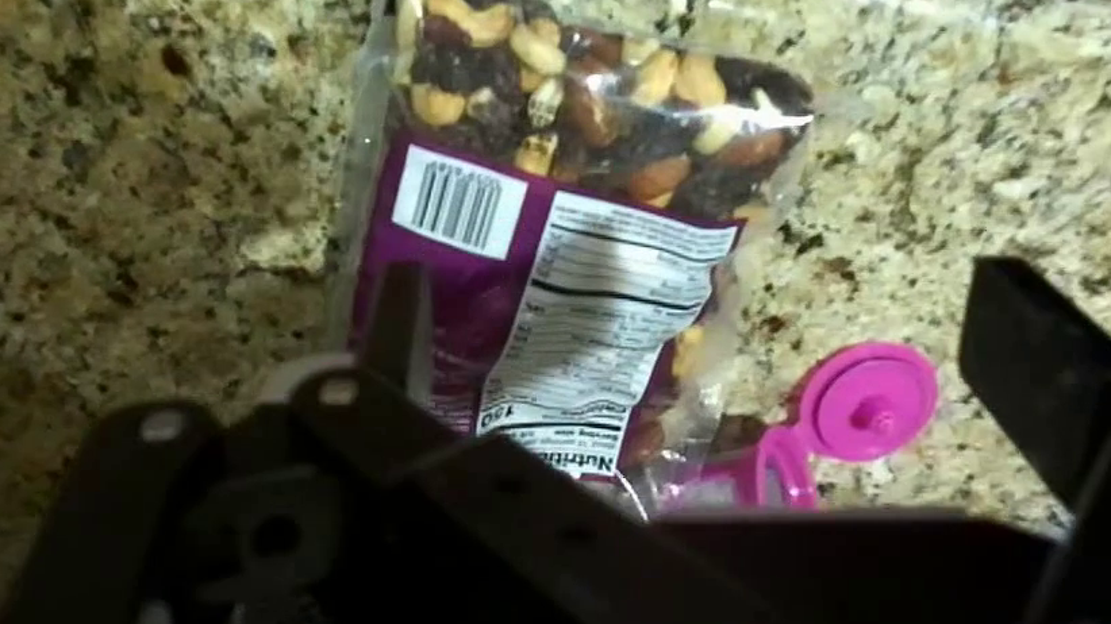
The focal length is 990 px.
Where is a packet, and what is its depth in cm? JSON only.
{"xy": [592, 255], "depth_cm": 28.8}
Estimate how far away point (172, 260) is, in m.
0.343
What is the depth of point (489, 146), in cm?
27.8
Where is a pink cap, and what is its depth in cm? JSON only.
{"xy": [868, 401], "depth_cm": 37.0}
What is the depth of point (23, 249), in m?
0.340
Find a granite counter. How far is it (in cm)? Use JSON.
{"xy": [52, 119], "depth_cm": 31.9}
